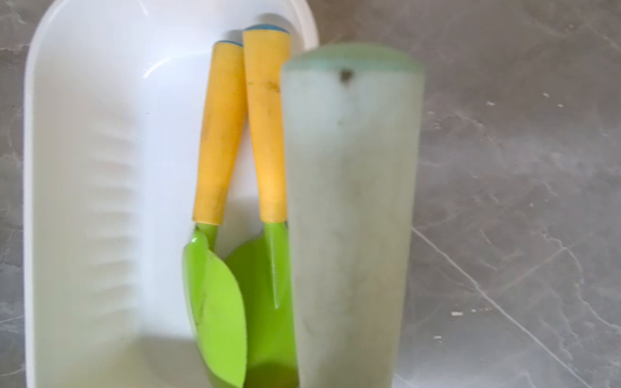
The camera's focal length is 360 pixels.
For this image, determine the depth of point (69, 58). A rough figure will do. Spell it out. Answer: twenty-two centimetres
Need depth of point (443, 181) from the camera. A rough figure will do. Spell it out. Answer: twenty-one centimetres
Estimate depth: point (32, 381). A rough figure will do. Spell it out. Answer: twenty centimetres
